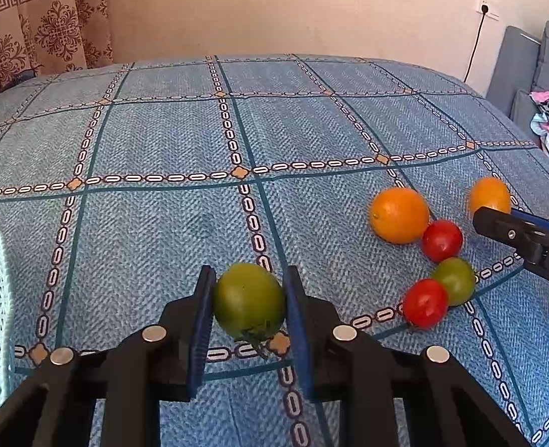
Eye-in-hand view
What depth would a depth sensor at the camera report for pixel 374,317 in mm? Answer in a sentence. That's 164 millimeters.
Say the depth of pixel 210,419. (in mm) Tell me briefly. 118 millimeters.
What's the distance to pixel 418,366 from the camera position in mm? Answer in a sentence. I'd estimate 69 millimeters.
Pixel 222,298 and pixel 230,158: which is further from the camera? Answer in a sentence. That's pixel 230,158.
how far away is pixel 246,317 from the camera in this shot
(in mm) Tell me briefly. About 102 millimeters from the camera.
